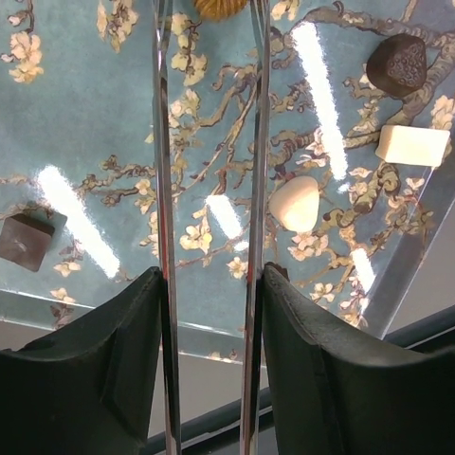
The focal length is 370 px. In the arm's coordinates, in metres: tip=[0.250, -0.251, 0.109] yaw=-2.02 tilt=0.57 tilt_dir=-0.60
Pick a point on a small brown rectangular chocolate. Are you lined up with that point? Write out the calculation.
Small brown rectangular chocolate: at (26, 237)
Spot straight below the gripper: (199, 215)
Offset right in the picture: about -0.100 m
Offset up in the picture: about -0.005 m
Picture right, in the arm's axes = (cos(yaw), sin(yaw)) = (cos(-2.02), sin(-2.02)) = (-0.434, -0.901)
Picture up, in the arm's axes = (-sin(yaw), cos(yaw)) = (0.901, -0.434)
Move = offset right * picture right + offset up * picture up = -0.100 * (-0.434, -0.901) + (-0.005) * (0.901, -0.434) = (0.039, 0.092) m
Goal = tip + move = (0.250, -0.251) + (0.039, 0.092) = (0.289, -0.159) m
Distance to move = sqrt(0.039^2 + 0.092^2) = 0.100 m
Lined up (within 0.02 m)? 0.100 >= 0.02, so no
